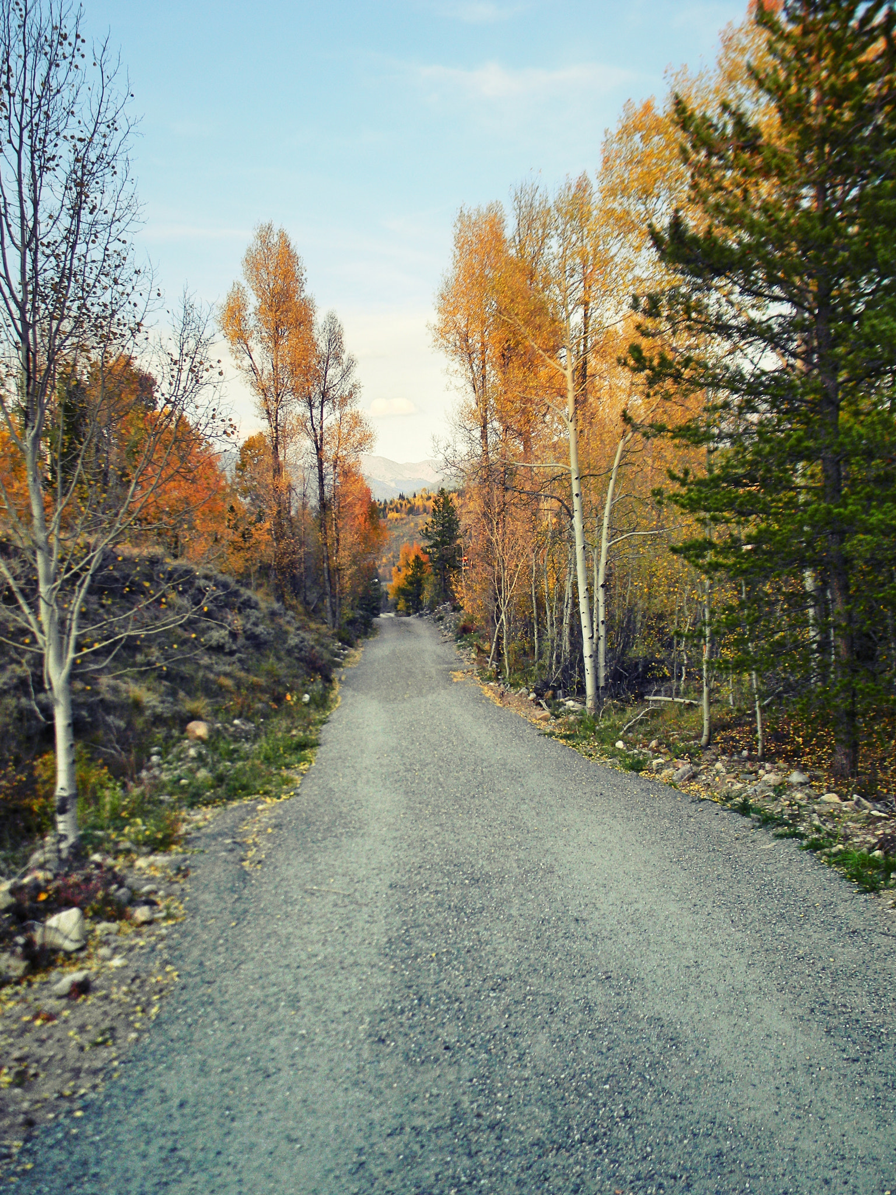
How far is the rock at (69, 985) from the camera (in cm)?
412.5
